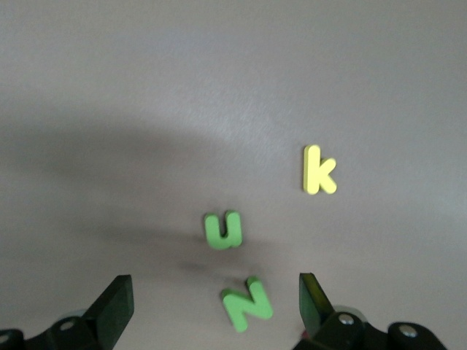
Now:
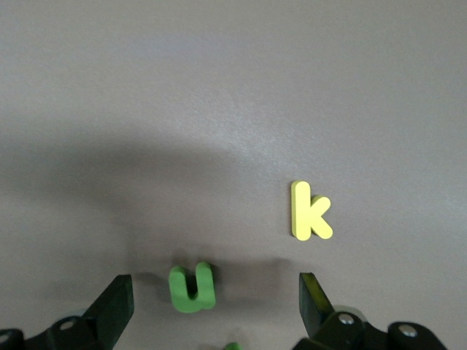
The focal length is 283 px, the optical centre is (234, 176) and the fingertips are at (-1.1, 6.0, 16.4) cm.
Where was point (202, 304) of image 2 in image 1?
[231, 242]
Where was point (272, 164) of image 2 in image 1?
[289, 131]
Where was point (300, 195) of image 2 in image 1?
[311, 158]
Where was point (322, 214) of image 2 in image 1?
[329, 172]
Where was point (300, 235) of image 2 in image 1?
[310, 190]
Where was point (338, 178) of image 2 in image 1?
[343, 144]
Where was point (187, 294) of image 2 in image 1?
[219, 235]
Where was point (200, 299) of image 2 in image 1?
[229, 238]
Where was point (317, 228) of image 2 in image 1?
[324, 184]
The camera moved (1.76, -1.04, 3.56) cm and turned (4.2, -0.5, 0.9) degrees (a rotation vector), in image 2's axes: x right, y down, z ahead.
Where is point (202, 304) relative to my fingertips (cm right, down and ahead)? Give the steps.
In image 1: (231, 242)
Lens distortion: small
With the camera's turn undone = (231, 242) rotated by (-4.2, 0.5, -0.9) degrees = (235, 264)
Disparity in y = 264 - 304 = -40 px
Pixels from centre = 264 - 176 = 88 px
Depth = (focal length * move down - pixels from centre * move ahead) / disparity = (283 * (-1.04) - 88 * 3.56) / (-40) = (-294.32 - 313.28) / (-40) = -607.6 / (-40) = 15.2 cm
Right of the camera = (x - centre x) * depth / focal length = (202 - 234) * 15.2 / 283 = -1.7 cm
Down from the camera = (y - centre y) * depth / focal length = (304 - 176) * 15.2 / 283 = 6.9 cm
Offset = (right, down, depth) - fingertips = (-1.7, 6.9, 15.2) - (-1.1, 6.0, 16.4) = (-0.6, 0.9, -1.2) cm
If I closed now, would that point be between the fingertips? yes
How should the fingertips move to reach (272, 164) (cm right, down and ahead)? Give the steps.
In image 1: (289, 131)
Lens distortion: small
With the camera's turn undone = (289, 131) rotated by (-4.2, 0.5, -0.9) degrees = (291, 151)
Disparity in x = 291 - 272 = 19 px
Pixels from centre = 291 - 234 = 57 px
Depth = (focal length * move right - pixels from centre * move ahead) / disparity = (283 * 1.76 - 57 * 3.56) / 19 = (498.08 - 202.92) / 19 = 295.16 / 19 = 15.5 cm
Right of the camera = (x - centre x) * depth / focal length = (272 - 234) * 15.5 / 283 = 2.1 cm
Down from the camera = (y - centre y) * depth / focal length = (164 - 176) * 15.5 / 283 = -0.7 cm
Offset = (right, down, depth) - fingertips = (2.1, -0.7, 15.5) - (-1.1, 6.0, 16.4) = (3.2, -6.7, -0.9) cm
If I closed now, would that point be between the fingertips? no
